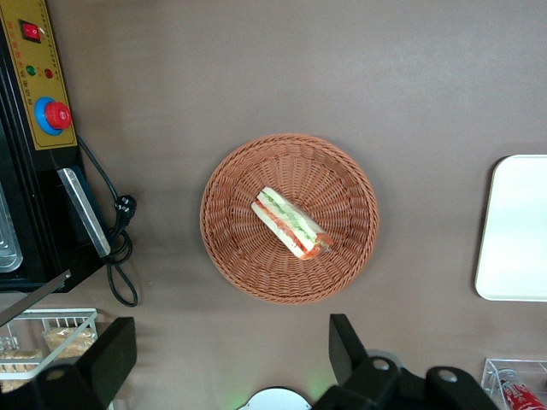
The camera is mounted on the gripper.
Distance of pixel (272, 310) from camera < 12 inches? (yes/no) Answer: No.
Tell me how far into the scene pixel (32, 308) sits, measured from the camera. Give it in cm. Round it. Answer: 70 centimeters or so.
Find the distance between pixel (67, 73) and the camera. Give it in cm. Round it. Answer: It's about 56 centimeters away.
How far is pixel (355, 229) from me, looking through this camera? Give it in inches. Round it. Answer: Somewhere near 22 inches.
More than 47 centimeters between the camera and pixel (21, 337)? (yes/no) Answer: Yes.
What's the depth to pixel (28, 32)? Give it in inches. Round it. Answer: About 19 inches.
